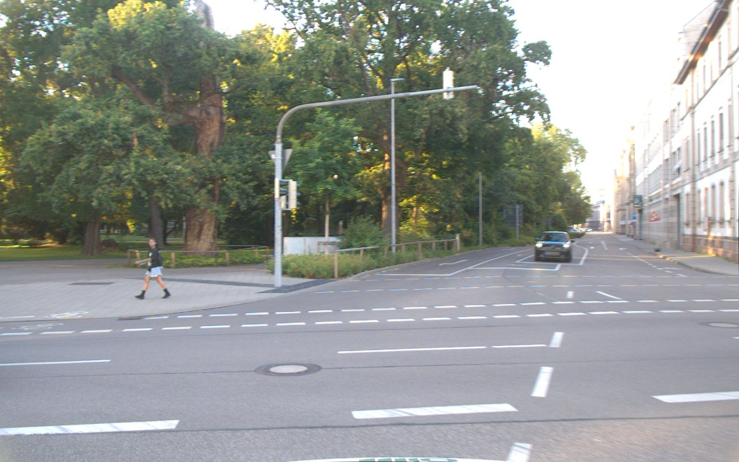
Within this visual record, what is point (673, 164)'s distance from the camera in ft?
174

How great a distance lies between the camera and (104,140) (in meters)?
28.1

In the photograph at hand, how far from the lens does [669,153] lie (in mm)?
53135

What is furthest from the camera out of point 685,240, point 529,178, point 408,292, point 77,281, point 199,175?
point 529,178

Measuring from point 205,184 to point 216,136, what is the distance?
247 cm

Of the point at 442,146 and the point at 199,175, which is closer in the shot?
the point at 199,175

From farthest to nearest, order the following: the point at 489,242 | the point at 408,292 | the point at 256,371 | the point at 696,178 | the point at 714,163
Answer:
the point at 489,242 > the point at 696,178 > the point at 714,163 > the point at 408,292 > the point at 256,371

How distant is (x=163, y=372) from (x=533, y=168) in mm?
62782

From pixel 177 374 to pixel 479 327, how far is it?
5347 mm

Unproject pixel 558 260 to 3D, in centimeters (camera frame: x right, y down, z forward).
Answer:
(936, 164, 3186)

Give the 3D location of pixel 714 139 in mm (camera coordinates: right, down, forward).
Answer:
(19298, -4729, 35387)

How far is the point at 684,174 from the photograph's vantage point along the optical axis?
45.7 metres

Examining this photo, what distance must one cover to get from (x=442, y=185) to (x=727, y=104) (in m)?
15.6

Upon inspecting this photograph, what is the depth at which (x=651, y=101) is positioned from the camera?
69.9 meters

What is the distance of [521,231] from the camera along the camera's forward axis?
67073 millimetres

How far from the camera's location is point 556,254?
99.0ft

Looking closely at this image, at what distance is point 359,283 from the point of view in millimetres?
20463

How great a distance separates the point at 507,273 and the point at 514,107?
1524 cm

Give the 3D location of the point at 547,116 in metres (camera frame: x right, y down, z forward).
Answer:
(9.96, -6.09, 36.04)

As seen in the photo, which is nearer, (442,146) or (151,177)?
(151,177)

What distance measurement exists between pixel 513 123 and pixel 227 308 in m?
30.0

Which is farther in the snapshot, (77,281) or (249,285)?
(77,281)

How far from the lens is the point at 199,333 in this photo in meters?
10.9
